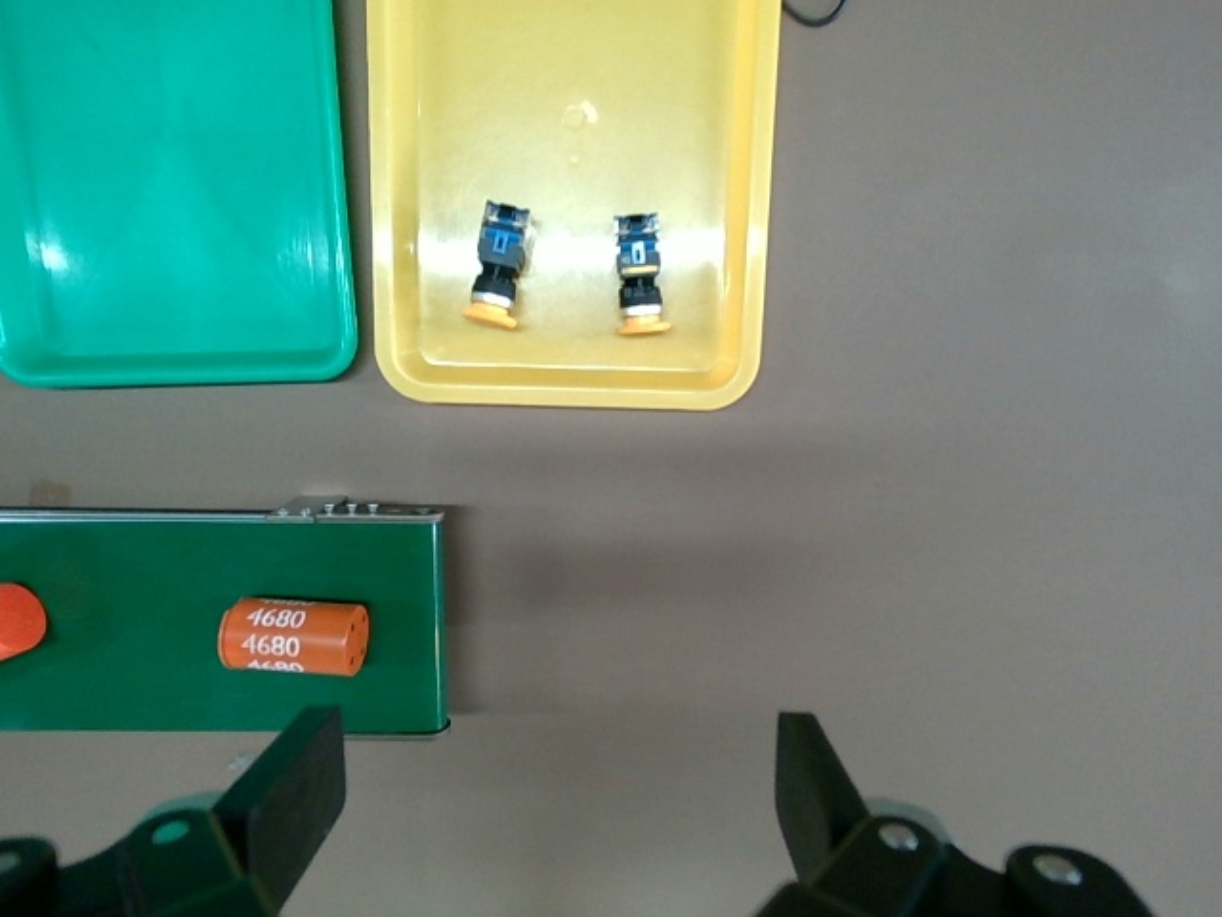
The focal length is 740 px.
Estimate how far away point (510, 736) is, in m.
0.585
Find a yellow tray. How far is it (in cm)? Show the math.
Pixel: (583, 113)
Endpoints: (373, 204), (768, 204)
Apparent span = 768 - 373 = 395 px
Physical span ≈ 26.4 cm
Depth = focal length × physical span / apparent span = 740 × 26.4 / 395 = 49.5 cm
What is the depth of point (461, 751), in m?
0.587
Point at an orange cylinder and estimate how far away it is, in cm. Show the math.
Pixel: (273, 635)
Endpoints: (220, 631), (367, 641)
Apparent span = √((367 - 220)² + (641 - 631)²) = 147 px
Physical span ≈ 9.1 cm
Depth = focal length × physical span / apparent span = 740 × 9.1 / 147 = 45.8 cm
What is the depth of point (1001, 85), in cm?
50.7
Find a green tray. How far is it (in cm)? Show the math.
Pixel: (138, 587)
Endpoints: (50, 619), (442, 619)
Apparent span = 442 - 50 = 392 px
Physical span ≈ 26.1 cm
Depth = focal length × physical span / apparent span = 740 × 26.1 / 392 = 49.3 cm
